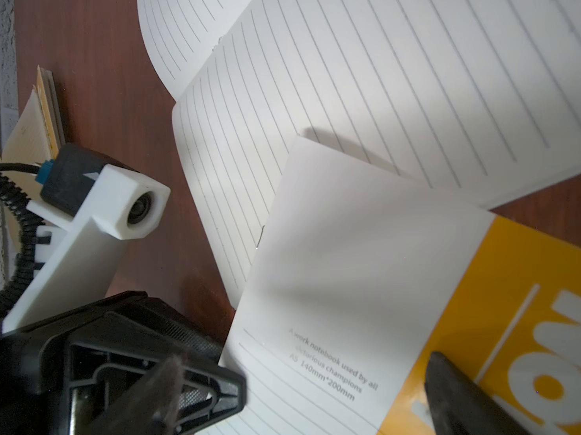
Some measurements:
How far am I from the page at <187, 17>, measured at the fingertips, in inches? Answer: 7.6 inches
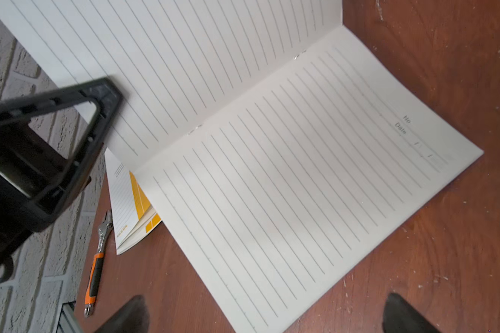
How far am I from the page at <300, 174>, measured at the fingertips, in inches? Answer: 4.8 inches
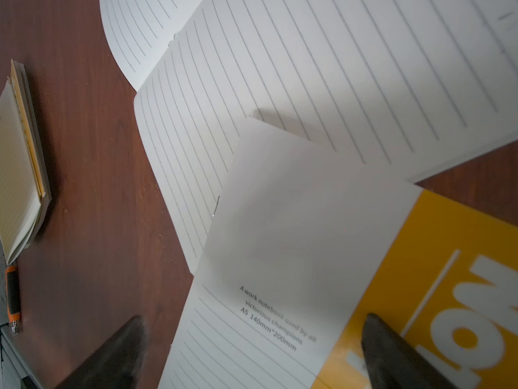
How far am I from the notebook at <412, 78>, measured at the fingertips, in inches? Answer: 4.1 inches
